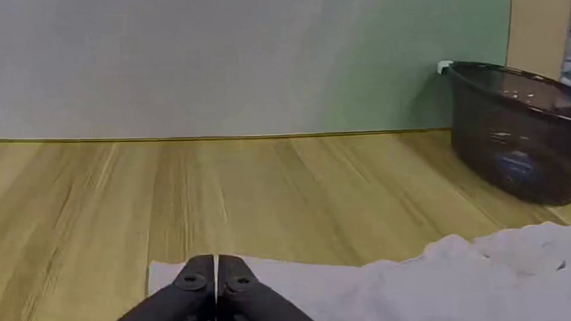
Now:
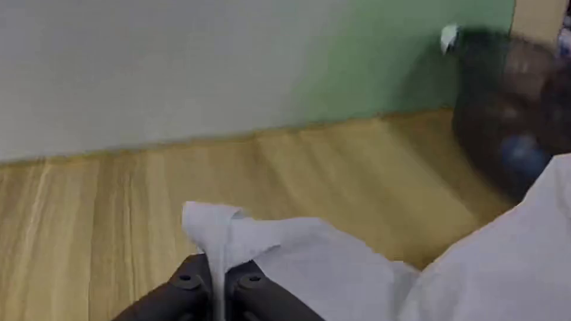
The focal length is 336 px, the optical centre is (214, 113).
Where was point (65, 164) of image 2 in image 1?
[131, 144]
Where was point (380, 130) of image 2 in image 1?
[391, 142]
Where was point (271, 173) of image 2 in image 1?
[298, 163]
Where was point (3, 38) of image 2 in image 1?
[98, 37]
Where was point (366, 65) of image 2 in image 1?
[377, 88]
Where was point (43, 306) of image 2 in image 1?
[109, 232]
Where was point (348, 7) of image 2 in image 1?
[362, 39]
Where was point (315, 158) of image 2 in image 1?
[333, 156]
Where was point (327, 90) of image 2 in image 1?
[345, 106]
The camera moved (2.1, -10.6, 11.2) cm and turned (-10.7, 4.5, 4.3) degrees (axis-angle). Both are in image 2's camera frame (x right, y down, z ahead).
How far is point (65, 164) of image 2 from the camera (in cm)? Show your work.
Match in image 1: (131, 144)
Lens distortion: too large to triangulate
Depth by eye ≈ 44.5 cm
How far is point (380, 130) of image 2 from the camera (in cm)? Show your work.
Match in image 1: (391, 142)
Lens distortion: too large to triangulate
Depth by eye ≈ 49.9 cm
